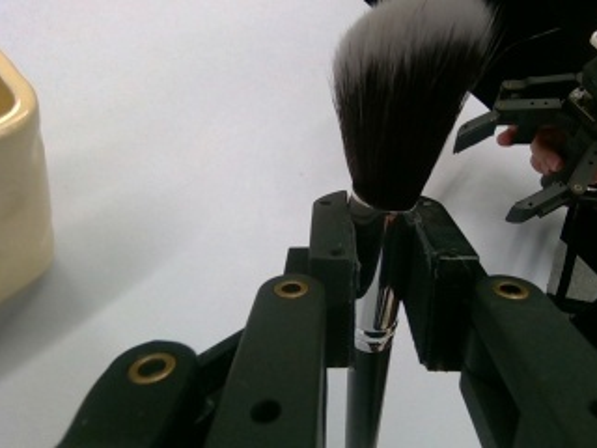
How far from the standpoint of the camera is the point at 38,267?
0.648 feet

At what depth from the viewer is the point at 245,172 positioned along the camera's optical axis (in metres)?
0.299

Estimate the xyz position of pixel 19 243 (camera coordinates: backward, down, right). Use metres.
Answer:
(-0.169, 0.008, -0.111)

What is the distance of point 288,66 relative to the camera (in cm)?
38.7

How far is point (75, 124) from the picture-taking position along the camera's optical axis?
0.267 m

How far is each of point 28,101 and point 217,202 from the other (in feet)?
0.488

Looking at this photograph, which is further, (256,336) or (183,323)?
(183,323)

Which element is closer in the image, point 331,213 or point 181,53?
point 331,213

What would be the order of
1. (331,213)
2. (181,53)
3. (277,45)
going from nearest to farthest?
1. (331,213)
2. (181,53)
3. (277,45)

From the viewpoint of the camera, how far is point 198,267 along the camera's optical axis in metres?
0.245

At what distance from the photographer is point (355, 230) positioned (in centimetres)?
9.2

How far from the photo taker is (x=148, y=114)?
29.4 cm

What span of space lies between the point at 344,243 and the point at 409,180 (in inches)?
0.79

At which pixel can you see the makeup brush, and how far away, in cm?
[405,92], 7.7 cm

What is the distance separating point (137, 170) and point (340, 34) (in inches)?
11.77

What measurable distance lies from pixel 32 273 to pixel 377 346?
0.171 meters

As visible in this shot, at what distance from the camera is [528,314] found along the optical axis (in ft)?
0.207

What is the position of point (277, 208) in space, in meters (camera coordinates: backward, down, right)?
(-0.292, -0.011, -0.015)
